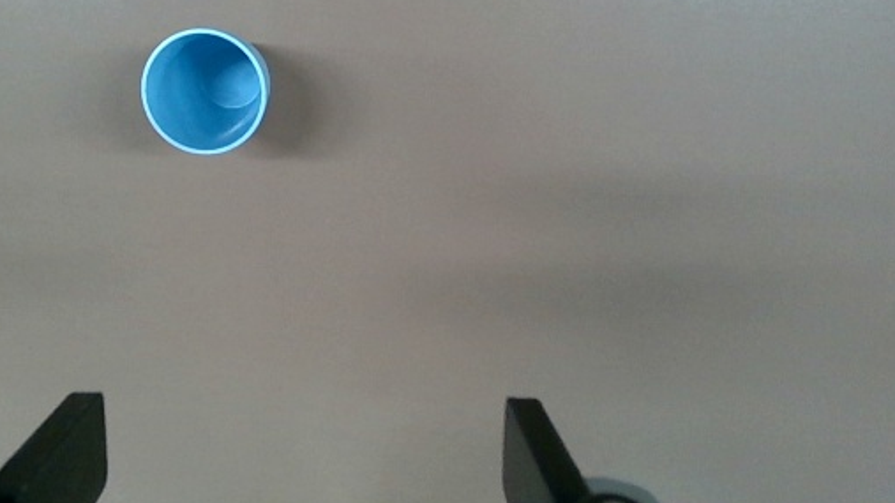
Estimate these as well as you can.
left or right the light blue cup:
left
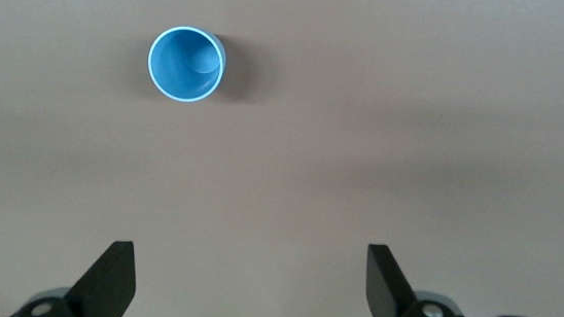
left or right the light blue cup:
left
